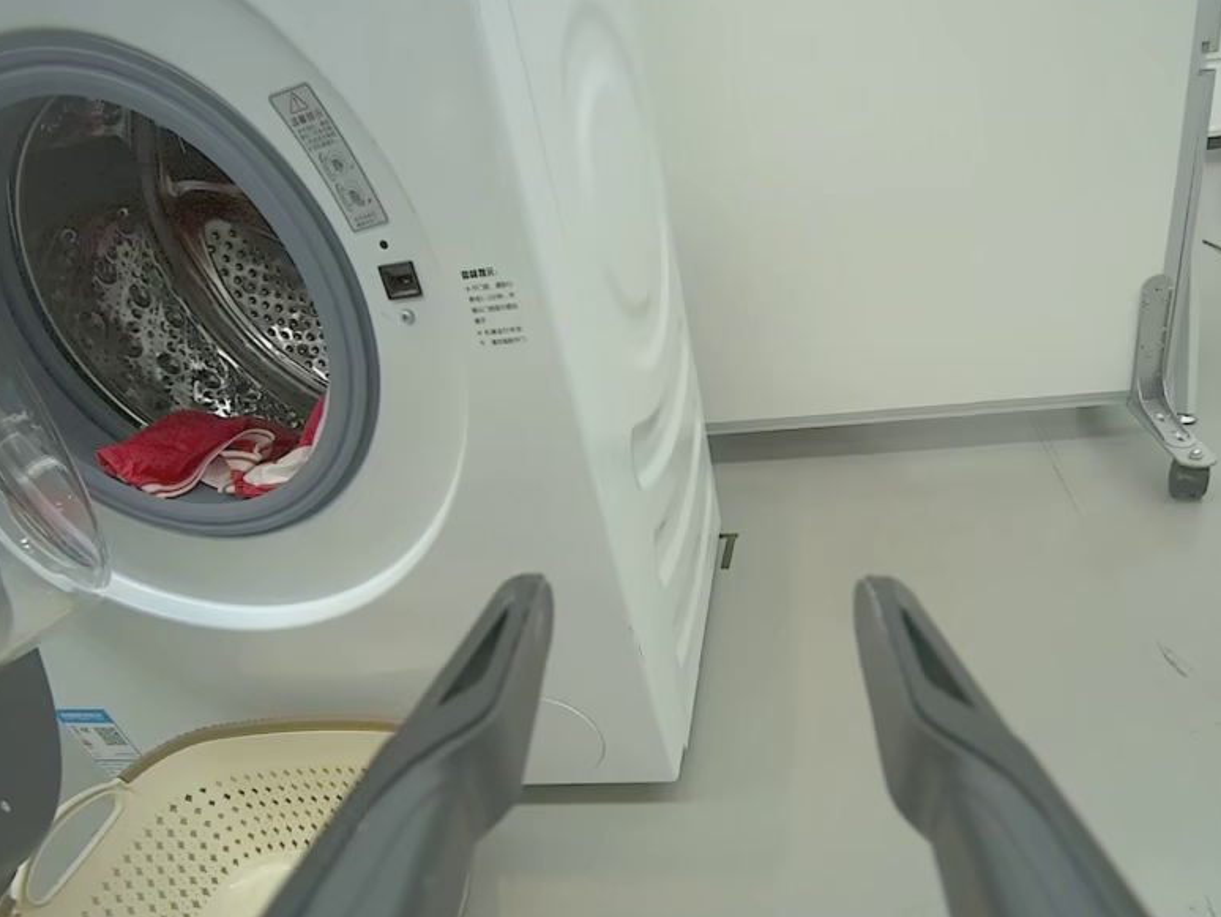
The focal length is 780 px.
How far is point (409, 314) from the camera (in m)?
0.451
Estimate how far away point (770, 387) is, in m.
1.067
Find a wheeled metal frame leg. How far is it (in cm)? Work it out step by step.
Location: (1152, 407)
Edge pixels: (1140, 300), (1188, 499)
Span in the image = sqrt((1188 - 1140)**2 + (499 - 300)**2) = 205 px
Actual span ~ 24.9 cm
Depth = focal length * actual span / span in the image = 780 * 24.9 / 205 = 94.7 cm
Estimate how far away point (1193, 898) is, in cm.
51.4
